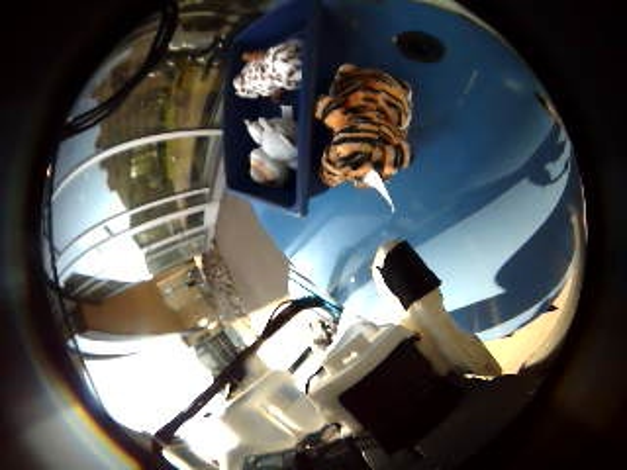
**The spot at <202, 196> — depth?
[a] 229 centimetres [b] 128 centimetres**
a

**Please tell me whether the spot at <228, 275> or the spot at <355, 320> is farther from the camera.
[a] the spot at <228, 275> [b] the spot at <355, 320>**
a

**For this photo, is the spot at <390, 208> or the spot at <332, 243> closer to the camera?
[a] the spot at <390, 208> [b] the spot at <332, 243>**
a

